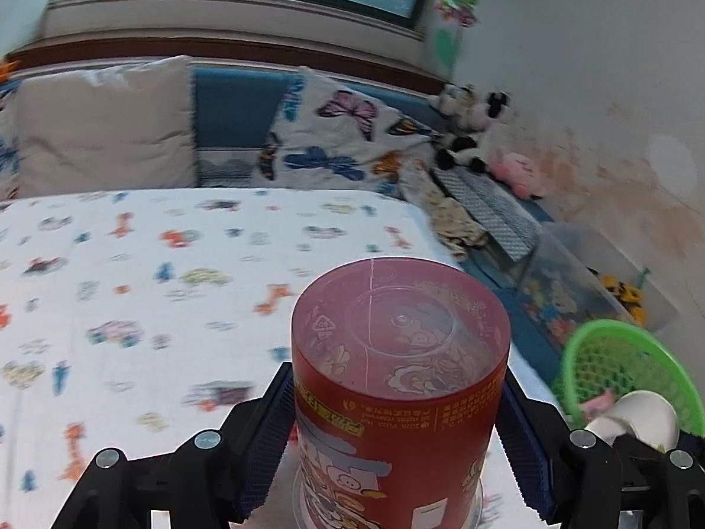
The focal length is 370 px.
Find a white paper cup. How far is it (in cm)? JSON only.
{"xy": [647, 412], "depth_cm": 22.1}
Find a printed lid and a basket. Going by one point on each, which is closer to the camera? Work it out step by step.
Printed lid: pixel (394, 329), depth: about 9.4 cm
Basket: pixel (614, 355), depth: about 47.4 cm
Depths: 9.4 < 47.4
Answer: printed lid
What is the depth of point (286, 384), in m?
0.099
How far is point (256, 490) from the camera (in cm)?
7.0
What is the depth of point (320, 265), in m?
0.418
